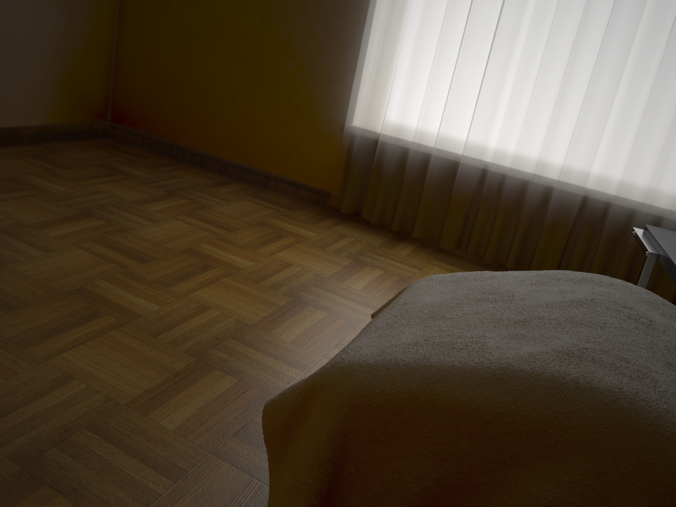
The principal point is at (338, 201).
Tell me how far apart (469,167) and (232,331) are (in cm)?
140

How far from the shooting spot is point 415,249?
2.79 m

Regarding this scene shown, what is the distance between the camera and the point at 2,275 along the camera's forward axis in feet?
5.99

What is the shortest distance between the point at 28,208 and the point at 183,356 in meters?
1.21

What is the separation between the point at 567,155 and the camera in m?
2.47

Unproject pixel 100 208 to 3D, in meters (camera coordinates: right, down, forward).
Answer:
(-1.03, 0.03, 2.53)

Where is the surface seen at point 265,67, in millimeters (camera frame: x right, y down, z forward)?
(-398, -728, 3185)

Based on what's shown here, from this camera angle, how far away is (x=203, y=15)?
3.30m

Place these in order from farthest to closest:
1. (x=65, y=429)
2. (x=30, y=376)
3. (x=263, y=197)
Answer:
(x=263, y=197) → (x=30, y=376) → (x=65, y=429)

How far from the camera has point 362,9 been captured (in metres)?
2.89

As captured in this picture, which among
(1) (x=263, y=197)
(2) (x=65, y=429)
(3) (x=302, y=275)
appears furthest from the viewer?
(1) (x=263, y=197)

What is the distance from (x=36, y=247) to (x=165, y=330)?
0.69 meters

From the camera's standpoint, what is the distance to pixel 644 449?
2.60ft

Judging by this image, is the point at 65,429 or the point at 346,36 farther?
the point at 346,36

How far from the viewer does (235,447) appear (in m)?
1.30

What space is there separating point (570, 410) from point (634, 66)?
6.36 ft

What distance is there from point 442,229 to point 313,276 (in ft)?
2.65

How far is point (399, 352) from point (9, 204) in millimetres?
2006

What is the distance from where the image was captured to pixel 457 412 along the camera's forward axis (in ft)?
2.95

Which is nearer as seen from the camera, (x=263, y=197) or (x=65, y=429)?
(x=65, y=429)

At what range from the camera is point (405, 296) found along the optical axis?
1349mm

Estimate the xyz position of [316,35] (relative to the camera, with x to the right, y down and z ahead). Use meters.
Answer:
(-0.11, -0.85, 3.02)
